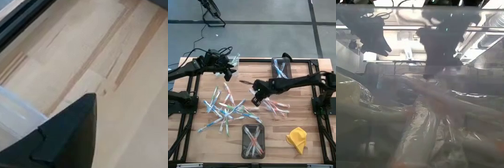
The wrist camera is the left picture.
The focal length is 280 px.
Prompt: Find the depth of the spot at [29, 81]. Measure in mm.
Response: ~331 mm

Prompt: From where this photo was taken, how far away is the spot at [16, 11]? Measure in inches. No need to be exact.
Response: ~14 in

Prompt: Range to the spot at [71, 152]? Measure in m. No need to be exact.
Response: ~0.07 m

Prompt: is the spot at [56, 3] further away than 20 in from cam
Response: No

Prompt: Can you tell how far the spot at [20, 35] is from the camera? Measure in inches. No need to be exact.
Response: ~14 in

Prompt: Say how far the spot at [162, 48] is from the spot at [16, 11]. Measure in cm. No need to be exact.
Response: ~19 cm

